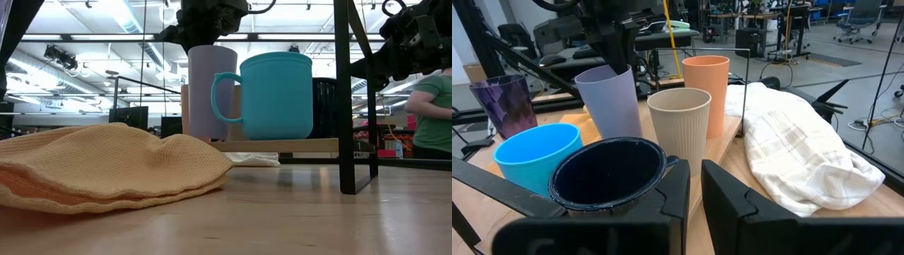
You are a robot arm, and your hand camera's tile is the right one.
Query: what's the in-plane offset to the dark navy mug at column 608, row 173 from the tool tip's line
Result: 8.8 cm to the left, 8.3 cm down
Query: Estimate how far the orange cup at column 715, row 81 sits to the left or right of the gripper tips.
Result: 4.9 cm to the right
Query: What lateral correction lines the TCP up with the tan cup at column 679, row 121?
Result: 0.7 cm to the left
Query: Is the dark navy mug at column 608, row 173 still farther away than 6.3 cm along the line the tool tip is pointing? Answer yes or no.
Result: yes
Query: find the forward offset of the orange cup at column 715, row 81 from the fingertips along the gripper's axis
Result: around 25.7 cm
